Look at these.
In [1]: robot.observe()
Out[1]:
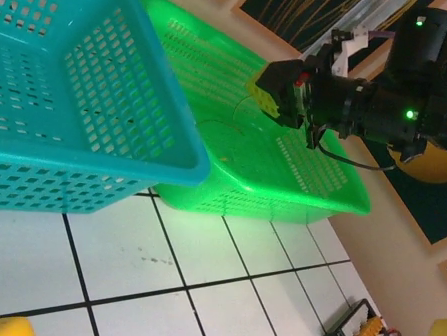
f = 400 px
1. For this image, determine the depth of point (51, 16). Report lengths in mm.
Somewhere near 387 mm.
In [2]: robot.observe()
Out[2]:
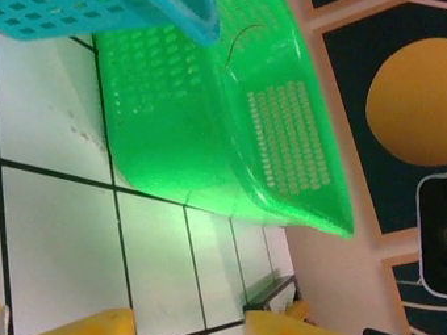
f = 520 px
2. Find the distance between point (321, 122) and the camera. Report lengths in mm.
Depth: 619 mm.
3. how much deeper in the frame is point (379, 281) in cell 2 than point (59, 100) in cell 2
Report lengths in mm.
405 mm behind.
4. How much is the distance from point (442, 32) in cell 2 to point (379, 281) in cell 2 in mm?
Looks like 350 mm.
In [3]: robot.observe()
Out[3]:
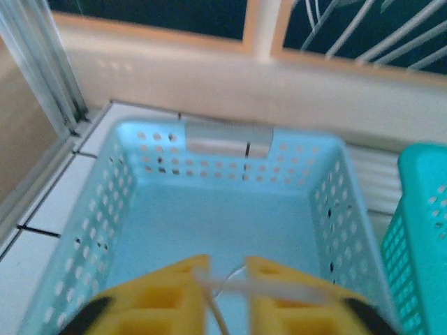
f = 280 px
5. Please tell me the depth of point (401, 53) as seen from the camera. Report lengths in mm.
I'd estimate 265 mm.
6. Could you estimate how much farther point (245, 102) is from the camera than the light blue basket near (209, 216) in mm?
Something like 60 mm.
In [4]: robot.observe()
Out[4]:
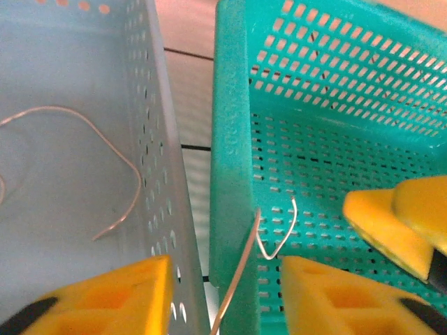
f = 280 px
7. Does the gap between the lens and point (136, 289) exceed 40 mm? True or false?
True.
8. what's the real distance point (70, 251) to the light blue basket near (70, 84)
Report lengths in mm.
122 mm or so.
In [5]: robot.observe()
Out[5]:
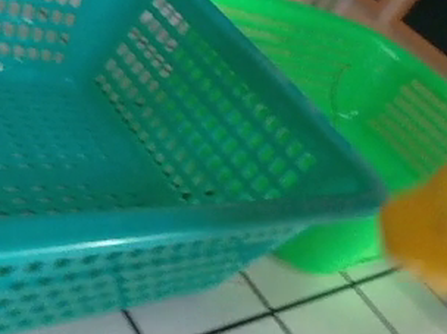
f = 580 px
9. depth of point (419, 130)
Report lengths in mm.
About 655 mm from the camera.
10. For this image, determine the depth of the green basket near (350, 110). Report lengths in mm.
Close to 681 mm.
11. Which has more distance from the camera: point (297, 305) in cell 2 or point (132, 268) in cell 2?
Farther: point (297, 305) in cell 2
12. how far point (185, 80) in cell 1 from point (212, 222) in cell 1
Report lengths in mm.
It comes to 208 mm.
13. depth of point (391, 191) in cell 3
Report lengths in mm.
Close to 320 mm.
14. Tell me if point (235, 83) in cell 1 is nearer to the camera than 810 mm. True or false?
True.
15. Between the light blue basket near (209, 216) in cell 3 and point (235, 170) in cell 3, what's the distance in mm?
I'd say 54 mm.
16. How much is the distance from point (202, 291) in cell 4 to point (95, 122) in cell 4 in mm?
About 150 mm.
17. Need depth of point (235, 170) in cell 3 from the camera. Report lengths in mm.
About 282 mm from the camera.
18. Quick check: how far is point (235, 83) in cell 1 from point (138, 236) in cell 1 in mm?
I get 327 mm.
